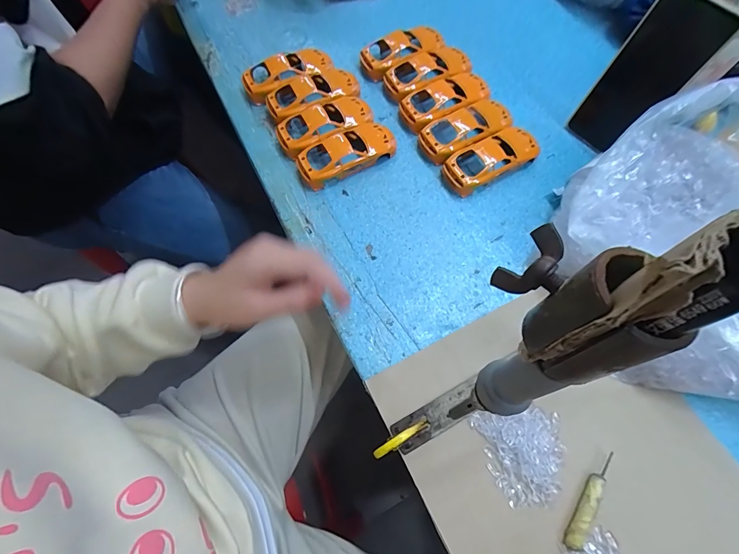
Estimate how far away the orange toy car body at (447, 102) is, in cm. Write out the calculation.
Edges: (401, 119), (482, 79)
Actual size ≈ 12.3 cm
Size in pixels = √((482 − 401)² + (119 − 79)²) = 90 px
Focal length ≈ 350 px
Depth = focal length × actual size / size in pixels = 350 × 12.3 / 90 = 47.8 cm
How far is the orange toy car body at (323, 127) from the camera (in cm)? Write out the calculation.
Edges: (279, 143), (364, 101)
Actual size ≈ 12.5 cm
Size in pixels = √((364 − 279)² + (143 − 101)²) = 95 px
Depth = focal length × actual size / size in pixels = 350 × 12.5 / 95 = 46.1 cm
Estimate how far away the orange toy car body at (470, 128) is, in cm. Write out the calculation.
Edges: (422, 152), (504, 107)
Actual size ≈ 12.4 cm
Size in pixels = √((504 − 422)² + (152 − 107)²) = 94 px
Depth = focal length × actual size / size in pixels = 350 × 12.4 / 94 = 46.2 cm
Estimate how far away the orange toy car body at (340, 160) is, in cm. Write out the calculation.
Edges: (299, 173), (391, 132)
Actual size ≈ 12.8 cm
Size in pixels = √((391 − 299)² + (173 − 132)²) = 101 px
Depth = focal length × actual size / size in pixels = 350 × 12.8 / 101 = 44.4 cm
